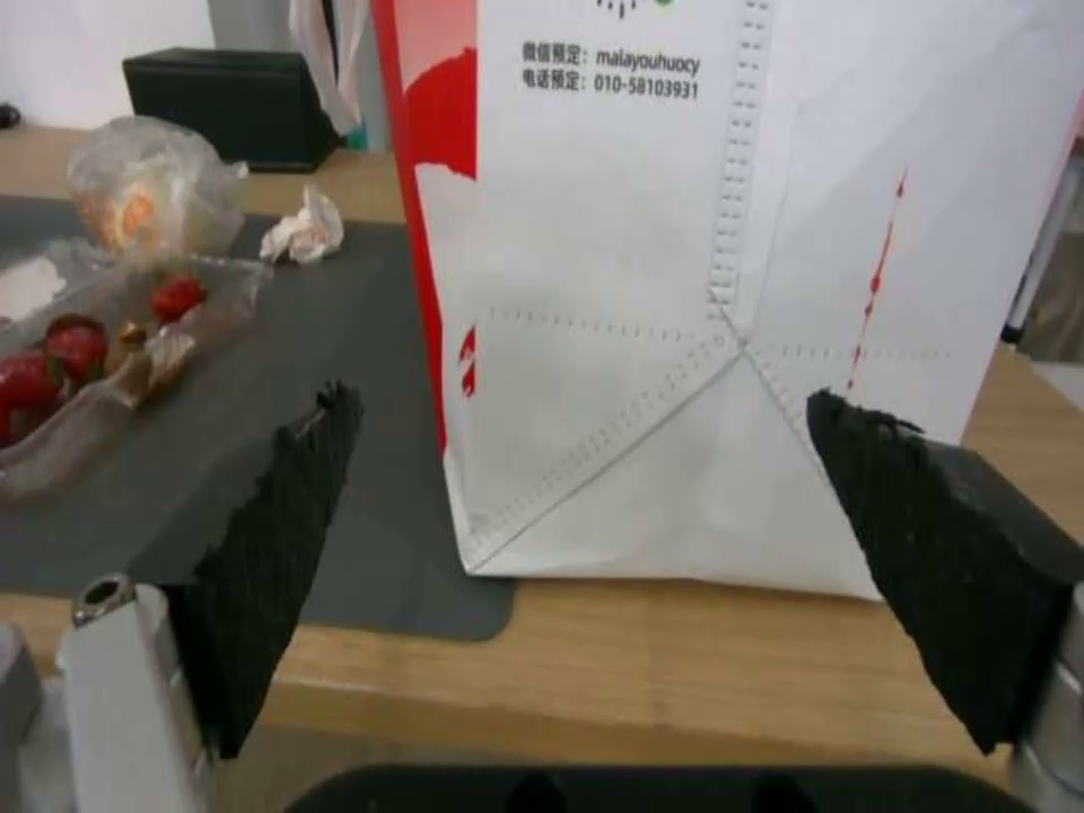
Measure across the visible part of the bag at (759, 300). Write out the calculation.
Physical size ≈ 22.0 cm
Endpoints: (425, 300), (1013, 300)
Size in pixels = 1013 − 425 = 588 px
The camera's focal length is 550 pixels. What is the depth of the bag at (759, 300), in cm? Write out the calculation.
Distance = focal length × physical size / size in pixels = 550 × 22.0 / 588 = 20.6 cm
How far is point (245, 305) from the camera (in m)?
0.422
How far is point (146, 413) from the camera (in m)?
0.339
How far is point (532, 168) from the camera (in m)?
0.192
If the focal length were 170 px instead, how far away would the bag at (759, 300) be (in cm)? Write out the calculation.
Distance = focal length × physical size / size in pixels = 170 × 22.0 / 588 = 6.4 cm
